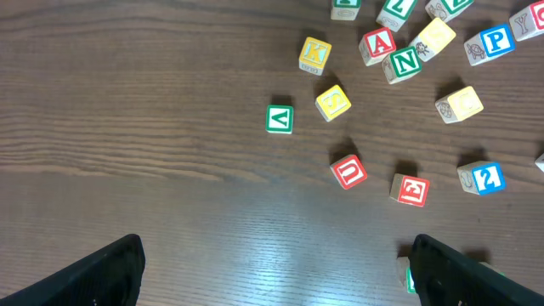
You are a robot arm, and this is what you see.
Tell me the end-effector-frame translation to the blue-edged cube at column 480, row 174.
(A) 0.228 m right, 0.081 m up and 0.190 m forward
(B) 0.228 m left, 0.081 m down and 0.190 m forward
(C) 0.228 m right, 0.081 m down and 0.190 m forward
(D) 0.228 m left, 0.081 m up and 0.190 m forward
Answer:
C
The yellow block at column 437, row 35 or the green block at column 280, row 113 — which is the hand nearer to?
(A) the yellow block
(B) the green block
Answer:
B
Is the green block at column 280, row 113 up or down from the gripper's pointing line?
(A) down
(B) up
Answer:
A
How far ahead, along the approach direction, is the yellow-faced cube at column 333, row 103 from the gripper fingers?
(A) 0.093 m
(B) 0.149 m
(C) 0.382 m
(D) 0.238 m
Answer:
D
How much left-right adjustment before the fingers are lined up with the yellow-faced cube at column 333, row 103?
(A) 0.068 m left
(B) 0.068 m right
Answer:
B
